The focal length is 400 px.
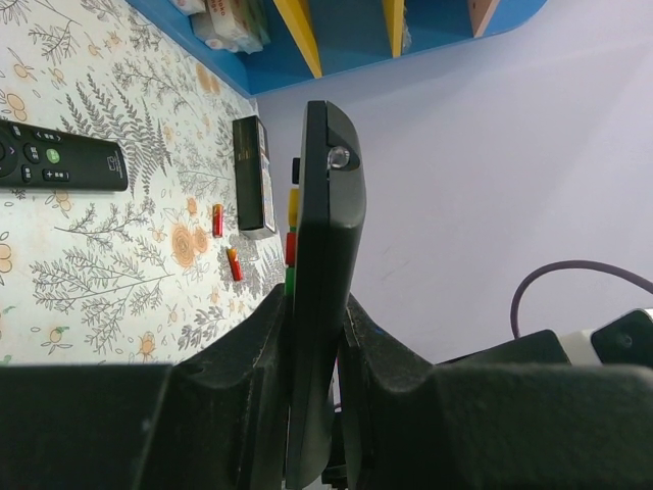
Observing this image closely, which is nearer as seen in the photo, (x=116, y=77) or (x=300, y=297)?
(x=300, y=297)

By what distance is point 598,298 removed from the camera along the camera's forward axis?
0.720 meters

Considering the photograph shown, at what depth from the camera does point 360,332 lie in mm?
98

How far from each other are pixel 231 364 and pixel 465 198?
75.0cm

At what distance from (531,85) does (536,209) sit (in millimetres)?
229

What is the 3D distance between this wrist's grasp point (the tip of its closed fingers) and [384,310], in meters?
0.662

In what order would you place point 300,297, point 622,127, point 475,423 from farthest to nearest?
point 622,127 > point 300,297 > point 475,423

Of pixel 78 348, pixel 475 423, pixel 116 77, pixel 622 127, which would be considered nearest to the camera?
pixel 475 423

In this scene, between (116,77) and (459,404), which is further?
(116,77)

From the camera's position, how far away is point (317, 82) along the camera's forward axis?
0.799 metres

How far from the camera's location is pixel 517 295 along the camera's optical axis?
2.421ft

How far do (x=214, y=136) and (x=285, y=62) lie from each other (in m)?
0.237

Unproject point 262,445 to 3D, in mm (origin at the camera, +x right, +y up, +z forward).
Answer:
(-9, -30, 61)

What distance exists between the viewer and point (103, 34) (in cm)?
34.0

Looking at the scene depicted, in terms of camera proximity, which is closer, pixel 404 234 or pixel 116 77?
pixel 116 77

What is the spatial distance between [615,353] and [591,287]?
0.603 meters

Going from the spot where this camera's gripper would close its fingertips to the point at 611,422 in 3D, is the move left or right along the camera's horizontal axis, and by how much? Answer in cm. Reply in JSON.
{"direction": "right", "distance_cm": 2.4}

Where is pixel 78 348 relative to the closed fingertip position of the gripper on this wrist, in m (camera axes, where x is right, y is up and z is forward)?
(-0.154, -0.046, 0.106)

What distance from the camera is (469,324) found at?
2.499ft

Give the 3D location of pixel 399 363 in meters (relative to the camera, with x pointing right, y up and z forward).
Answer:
(0.016, -0.023, 0.078)

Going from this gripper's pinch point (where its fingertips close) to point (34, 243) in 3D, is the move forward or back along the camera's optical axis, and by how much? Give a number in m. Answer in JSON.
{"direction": "forward", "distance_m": 0.088}

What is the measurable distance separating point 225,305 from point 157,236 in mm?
146

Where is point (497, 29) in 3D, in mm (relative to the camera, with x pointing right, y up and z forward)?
(286, 350, 632)

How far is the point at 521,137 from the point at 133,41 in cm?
65.8

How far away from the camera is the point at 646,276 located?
70.4cm

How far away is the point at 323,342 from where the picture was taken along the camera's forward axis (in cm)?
9.4

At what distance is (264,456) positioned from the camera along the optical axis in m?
0.066
